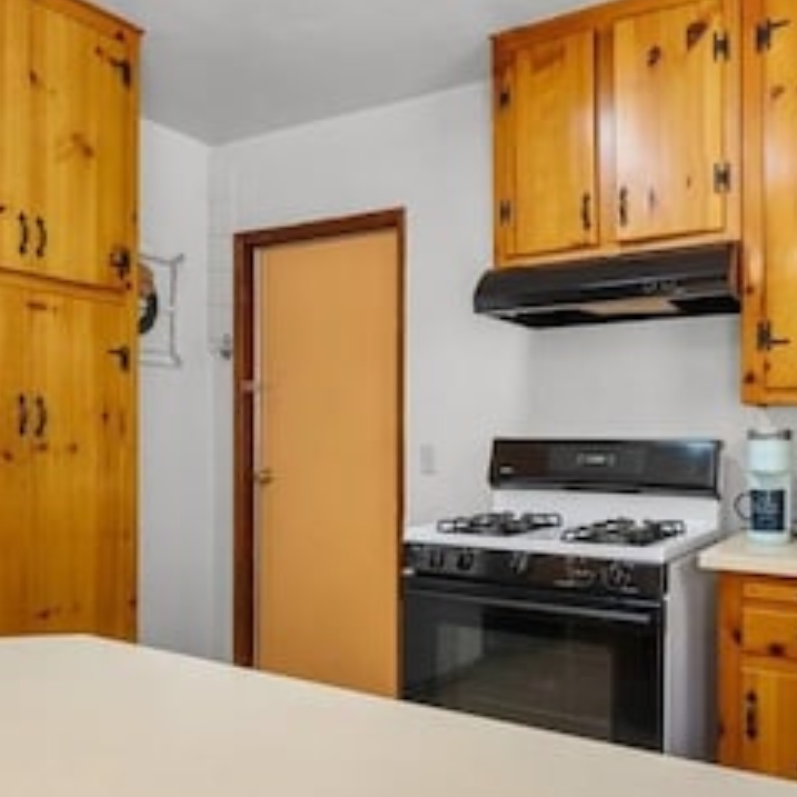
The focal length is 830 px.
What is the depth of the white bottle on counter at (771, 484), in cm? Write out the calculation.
Opposite edges: (769, 426), (767, 542)
True size ≈ 33.3 cm
Size in pixels = √((769 - 767)² + (542 - 426)²) = 116 px
Distance = focal length · true size / size in pixels = 830 · 33.3 / 116 = 238.3 cm
